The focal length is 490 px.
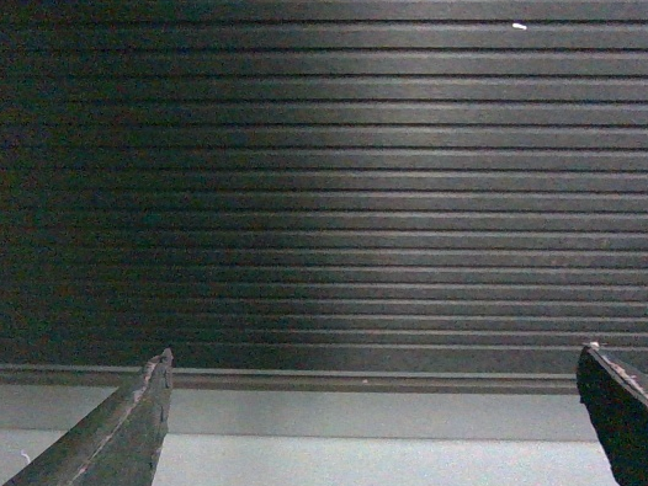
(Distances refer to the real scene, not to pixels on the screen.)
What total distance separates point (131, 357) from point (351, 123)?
407 mm

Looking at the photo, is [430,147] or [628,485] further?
[430,147]

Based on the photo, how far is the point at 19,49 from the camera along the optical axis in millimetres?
474

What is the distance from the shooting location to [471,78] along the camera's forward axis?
0.478 metres

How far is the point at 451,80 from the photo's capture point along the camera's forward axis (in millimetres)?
479

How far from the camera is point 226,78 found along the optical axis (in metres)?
0.482

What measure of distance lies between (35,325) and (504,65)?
1.956ft

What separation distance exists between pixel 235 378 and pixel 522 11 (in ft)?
1.633

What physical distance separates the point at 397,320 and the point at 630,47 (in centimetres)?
36.6

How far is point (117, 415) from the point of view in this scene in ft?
0.263

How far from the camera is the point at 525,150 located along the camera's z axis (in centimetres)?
51.2

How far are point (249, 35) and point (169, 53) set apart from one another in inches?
3.13

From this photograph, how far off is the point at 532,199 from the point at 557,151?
55 mm

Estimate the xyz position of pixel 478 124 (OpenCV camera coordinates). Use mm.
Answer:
(155, -119, 501)

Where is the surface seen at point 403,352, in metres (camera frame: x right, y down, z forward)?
(0.096, 0.133, 0.596)

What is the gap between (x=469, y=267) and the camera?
1.911 feet

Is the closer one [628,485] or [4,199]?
[628,485]

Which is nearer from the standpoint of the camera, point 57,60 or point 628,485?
point 628,485

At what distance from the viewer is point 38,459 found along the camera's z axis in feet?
0.232

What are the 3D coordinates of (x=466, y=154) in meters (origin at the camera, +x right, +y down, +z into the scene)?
(0.146, -0.091, 0.511)

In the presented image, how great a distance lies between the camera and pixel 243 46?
466mm
